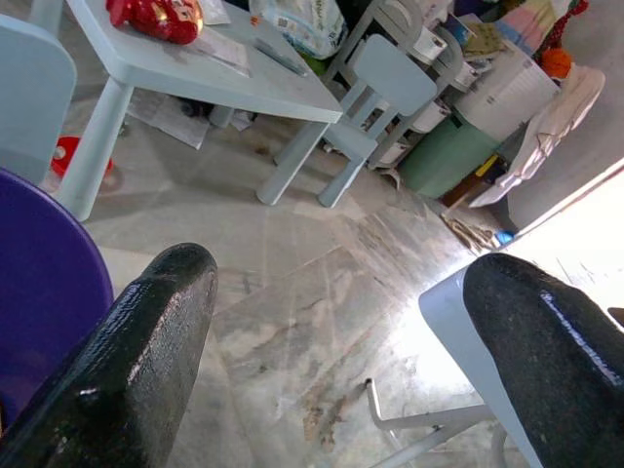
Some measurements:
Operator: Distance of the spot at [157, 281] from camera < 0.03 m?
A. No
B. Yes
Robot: A
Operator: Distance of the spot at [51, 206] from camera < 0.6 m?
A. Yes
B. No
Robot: A
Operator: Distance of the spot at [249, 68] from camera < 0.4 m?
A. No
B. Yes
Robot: A
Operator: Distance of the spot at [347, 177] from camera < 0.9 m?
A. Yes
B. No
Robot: B
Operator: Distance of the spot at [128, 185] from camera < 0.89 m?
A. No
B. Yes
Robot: A
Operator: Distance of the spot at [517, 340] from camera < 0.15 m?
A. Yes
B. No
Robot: A
